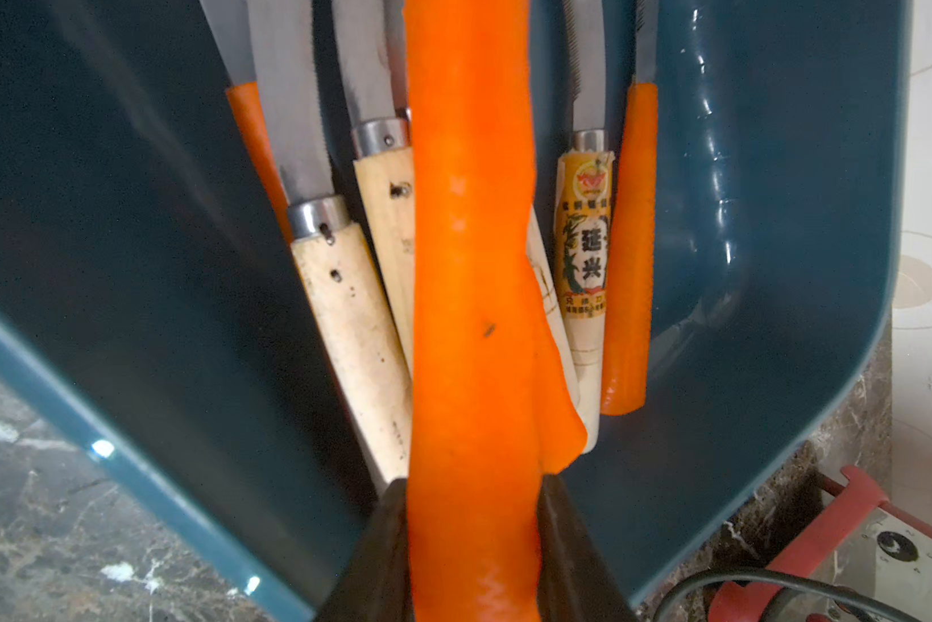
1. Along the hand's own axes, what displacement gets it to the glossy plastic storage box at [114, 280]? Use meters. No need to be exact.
Move the gripper 0.08 meters left, 0.05 meters up and 0.01 meters forward.
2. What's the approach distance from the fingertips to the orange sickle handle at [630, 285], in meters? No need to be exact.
0.09 meters.
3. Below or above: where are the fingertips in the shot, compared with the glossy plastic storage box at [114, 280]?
The fingertips appear below the glossy plastic storage box at [114, 280] in the shot.
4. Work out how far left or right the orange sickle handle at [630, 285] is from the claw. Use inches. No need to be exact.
It's 3 inches right.
